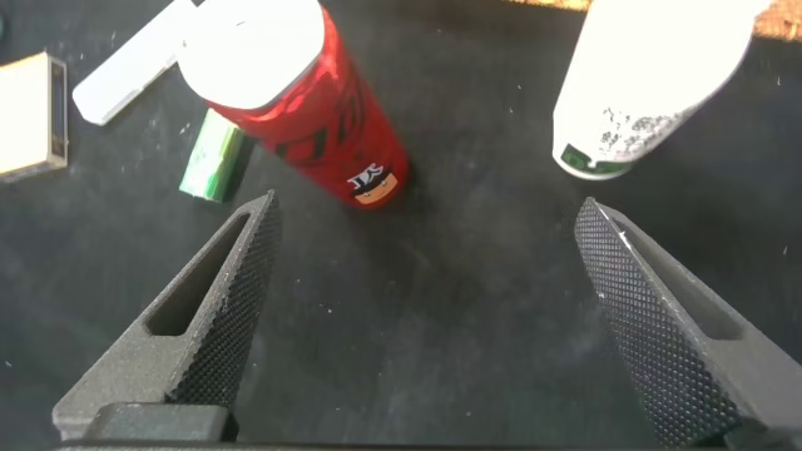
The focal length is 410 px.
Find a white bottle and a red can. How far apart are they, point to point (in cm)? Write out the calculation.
White bottle: pixel (661, 48), depth ≈ 14.2 cm
Red can: pixel (321, 125), depth ≈ 15.7 cm
Gap across the image ≈ 12.5 cm
Depth gap = 15.7 − 14.2 = 1.5 cm
Distance = √(gap across the image² + depth gap²) = √(12.5² + 1.5²) = 12.6 cm
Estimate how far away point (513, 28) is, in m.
0.271
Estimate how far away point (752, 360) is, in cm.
7.3
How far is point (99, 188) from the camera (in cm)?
32.3
